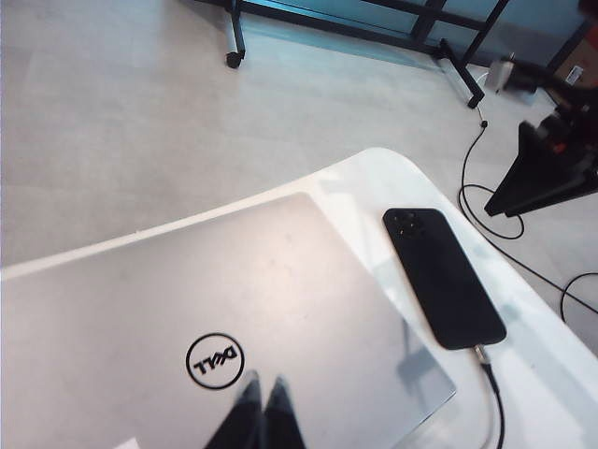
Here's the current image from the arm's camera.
How far does the phone extend at its longest? Give it in m. Round it. Return JSON.
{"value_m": 0.16}

Estimate the distance that separates the silver Dell laptop @ (x=132, y=341) and the phone @ (x=463, y=320). Give it in m. Round it. Return JSON.
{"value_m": 0.29}

Which of the phone and the silver Dell laptop is the camera farther from? Return JSON.
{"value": "phone"}

